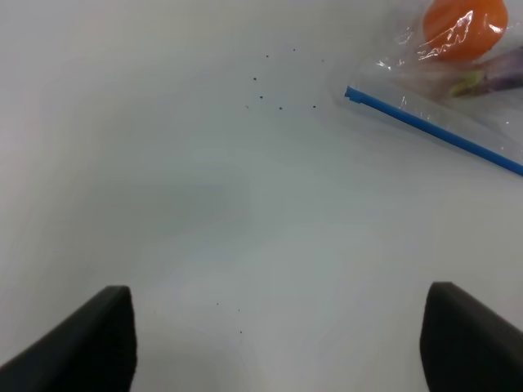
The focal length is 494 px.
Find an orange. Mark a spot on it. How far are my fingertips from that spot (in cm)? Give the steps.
Where the fingertips would meet: at (279, 319), depth ≈ 12.4 cm
Orange: at (462, 28), depth ≈ 37.2 cm
Forward = object depth - fingertip depth = 37.2 - 12.4 = 24.8 cm
Right of the fingertips ≈ 14.2 cm
Down from the fingertips ≈ -15.7 cm
Straight-line distance = sqrt(forward^2 + right^2 + down^2) = sqrt(24.8^2 + 14.2^2 + (-15.7)^2) = 32.6 cm
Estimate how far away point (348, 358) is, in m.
0.31
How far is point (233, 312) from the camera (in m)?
0.32
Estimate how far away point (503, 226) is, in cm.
35.5
